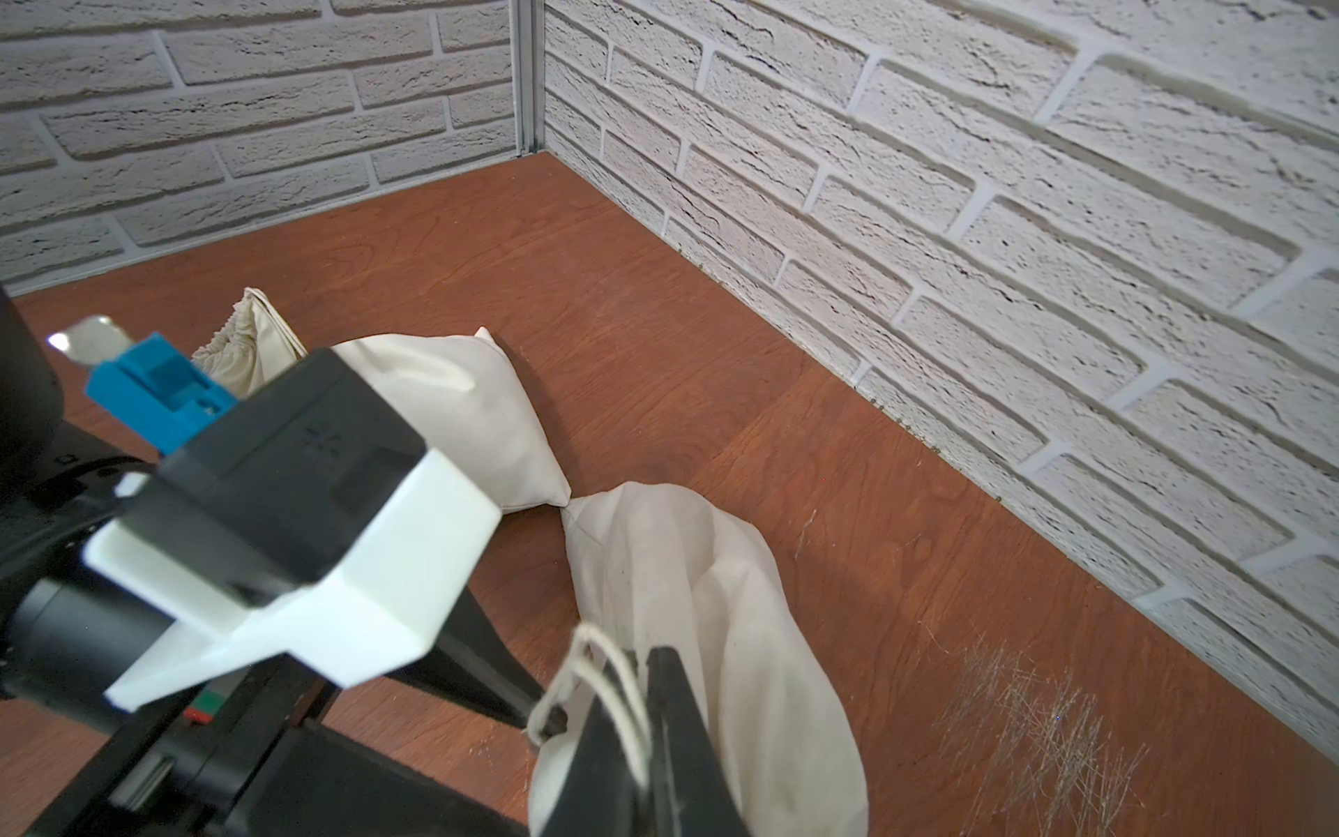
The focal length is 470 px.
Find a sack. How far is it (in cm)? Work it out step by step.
Location: (448, 381)
Opposite edges: (404, 335), (569, 498)
Span in the image = sqrt((569 - 404)**2 + (498 - 335)**2) = 232 px
True span ~ 18.0 cm
Distance from the camera = focal length * true span / span in the image = 470 * 18.0 / 232 = 36.5 cm
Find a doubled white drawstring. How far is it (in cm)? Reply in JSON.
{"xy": [625, 707], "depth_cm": 7.6}
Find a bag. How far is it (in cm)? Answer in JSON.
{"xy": [253, 347], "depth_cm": 31.9}
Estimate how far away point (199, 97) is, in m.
0.478
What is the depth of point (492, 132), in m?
0.727
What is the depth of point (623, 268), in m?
0.596
